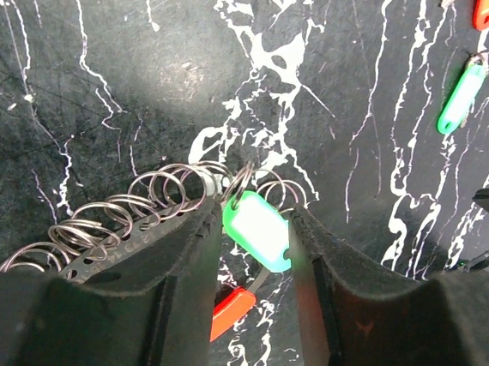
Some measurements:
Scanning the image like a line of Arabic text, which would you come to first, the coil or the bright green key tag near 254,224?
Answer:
The bright green key tag
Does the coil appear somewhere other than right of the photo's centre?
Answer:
Yes
